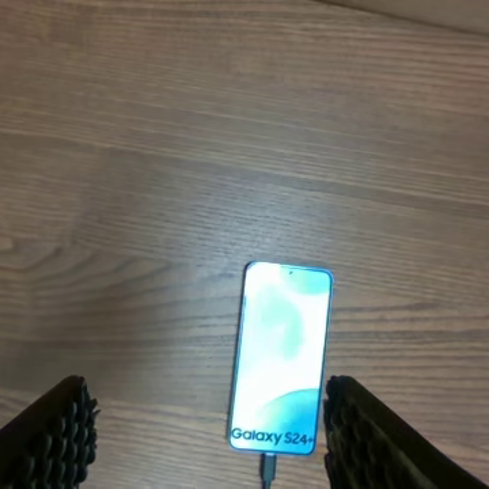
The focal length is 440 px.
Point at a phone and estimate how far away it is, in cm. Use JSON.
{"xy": [287, 290], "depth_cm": 37.8}
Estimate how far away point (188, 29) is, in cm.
38.8
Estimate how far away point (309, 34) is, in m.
0.398
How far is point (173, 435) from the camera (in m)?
0.372
